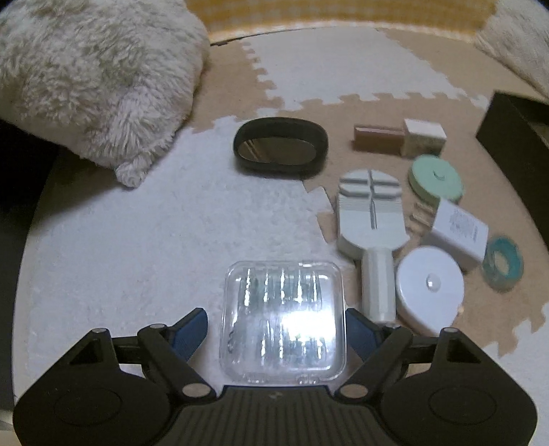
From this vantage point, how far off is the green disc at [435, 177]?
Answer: 19.2 centimetres
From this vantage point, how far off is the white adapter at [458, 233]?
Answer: 15.3 centimetres
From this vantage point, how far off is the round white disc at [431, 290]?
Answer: 14.2 centimetres
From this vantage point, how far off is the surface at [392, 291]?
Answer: 14.2 centimetres
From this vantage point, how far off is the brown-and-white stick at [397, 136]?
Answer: 20.8 centimetres
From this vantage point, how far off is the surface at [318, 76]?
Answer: 31.3 centimetres
